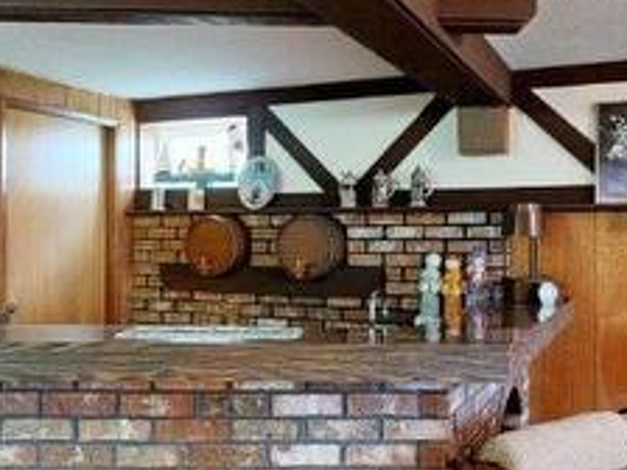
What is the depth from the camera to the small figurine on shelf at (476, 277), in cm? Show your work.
Edge pixels: (477, 250), (477, 310)
Real size across the view ~ 25.8 cm
Size in pixels = 310 - 250 = 60 px
Focal length ~ 740 px
Depth = focal length * real size / size in pixels = 740 * 25.8 / 60 = 318.2 cm
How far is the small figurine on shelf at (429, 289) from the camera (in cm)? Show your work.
Edge pixels: (431, 252), (428, 327)
Real size across the view ~ 29.0 cm
Size in pixels = sqrt((431 - 428)**2 + (327 - 252)**2) = 75 px
Depth = focal length * real size / size in pixels = 740 * 29.0 / 75 = 286.1 cm
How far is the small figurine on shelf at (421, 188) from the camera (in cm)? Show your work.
Edge pixels: (419, 165), (419, 207)
Real size across the view ~ 22.7 cm
Size in pixels = 207 - 165 = 42 px
Depth = focal length * real size / size in pixels = 740 * 22.7 / 42 = 400.0 cm
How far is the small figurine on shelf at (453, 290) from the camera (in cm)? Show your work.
Edge pixels: (454, 254), (453, 337)
Real size across the view ~ 33.4 cm
Size in pixels = sqrt((454 - 453)**2 + (337 - 254)**2) = 83 px
Depth = focal length * real size / size in pixels = 740 * 33.4 / 83 = 297.8 cm
